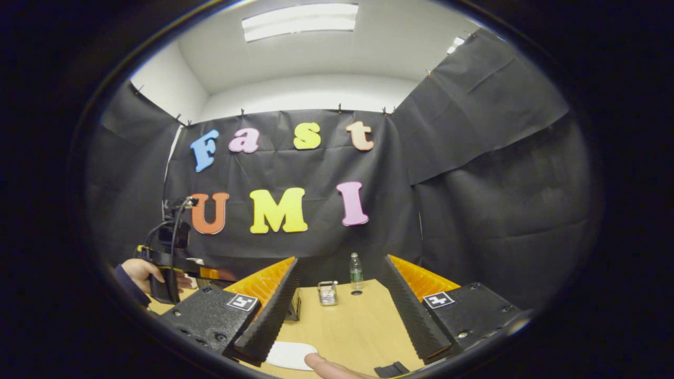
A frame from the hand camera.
The range from the camera to the spot at column 395, row 310 is 45.5 cm.
From the lens, the spot at column 196, row 150 is about 89.1 cm away.
The depth gap between the spot at column 442, row 212 and the farther spot at column 298, row 170 is 27.1 cm.
The estimated distance from the spot at column 442, row 212 to the spot at column 395, row 310 is 63.9 cm.
Along the camera's viewing axis, the spot at column 421, row 94 is 88.8 cm out.
The segment joining the spot at column 344, row 228 and the spot at column 425, row 250 has a length of 55.3 cm.
